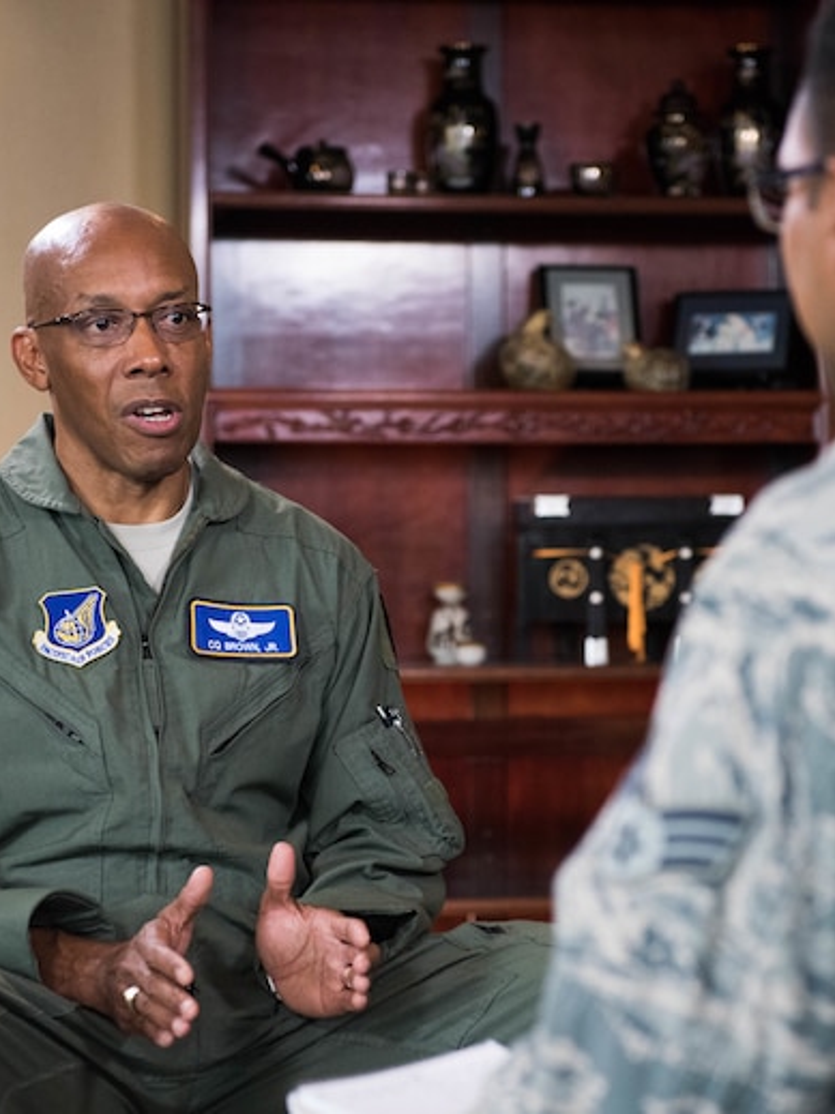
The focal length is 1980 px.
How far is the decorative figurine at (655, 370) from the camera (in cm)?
426.6
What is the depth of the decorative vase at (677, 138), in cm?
430.5
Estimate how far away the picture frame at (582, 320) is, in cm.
439.5
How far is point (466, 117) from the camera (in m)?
4.207
